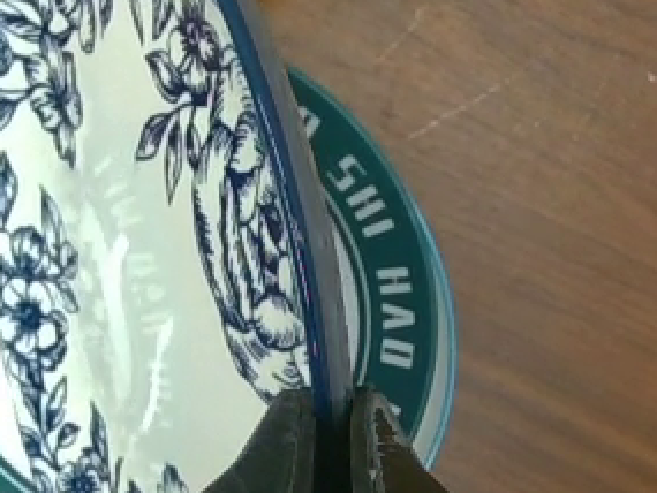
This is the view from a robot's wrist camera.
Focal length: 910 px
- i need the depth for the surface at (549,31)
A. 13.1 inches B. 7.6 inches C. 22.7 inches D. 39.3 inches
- A.
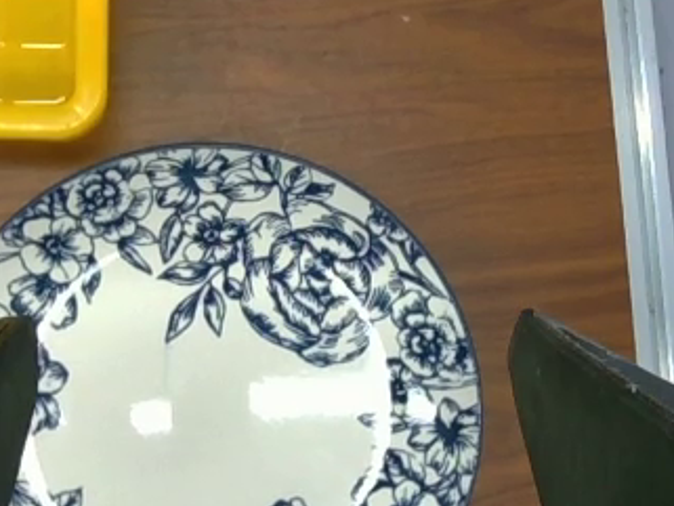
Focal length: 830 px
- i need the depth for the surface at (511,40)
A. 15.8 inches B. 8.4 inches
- A.
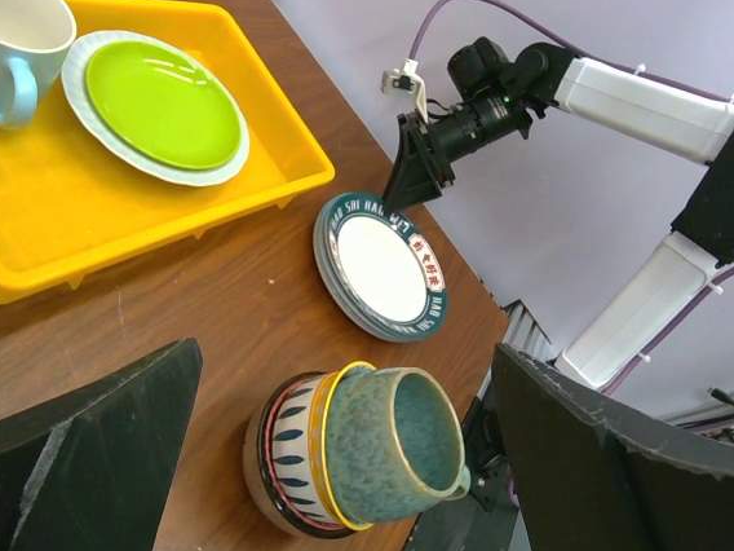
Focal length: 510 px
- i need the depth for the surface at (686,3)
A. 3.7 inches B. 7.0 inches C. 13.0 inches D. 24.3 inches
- D.
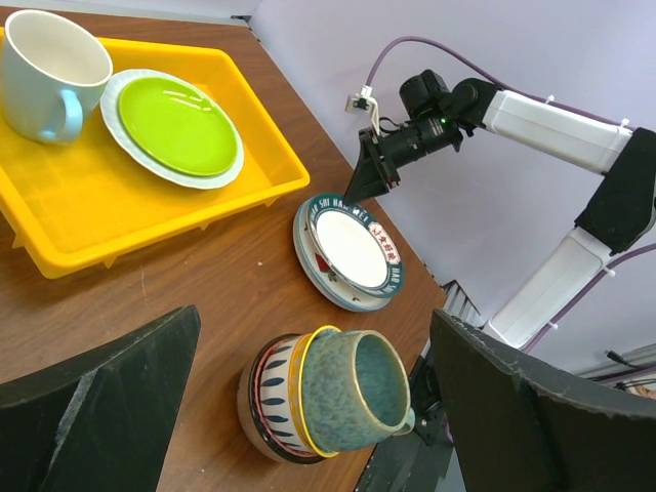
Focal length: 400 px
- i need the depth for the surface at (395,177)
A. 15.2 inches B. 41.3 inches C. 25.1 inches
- C.
